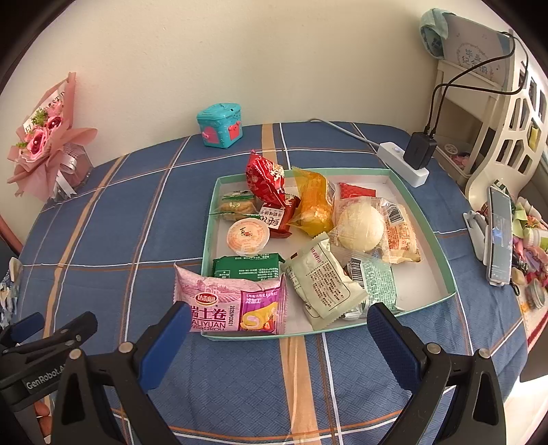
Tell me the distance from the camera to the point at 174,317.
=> Maybe 3.3 in.
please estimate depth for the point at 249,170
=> Roughly 10.3 in.
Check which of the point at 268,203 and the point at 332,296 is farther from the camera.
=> The point at 268,203 is further.
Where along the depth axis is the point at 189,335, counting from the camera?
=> I'd estimate 7.9 in.
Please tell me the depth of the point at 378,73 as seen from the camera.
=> 14.6 in, roughly.
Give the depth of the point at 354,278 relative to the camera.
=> 8.0 in.
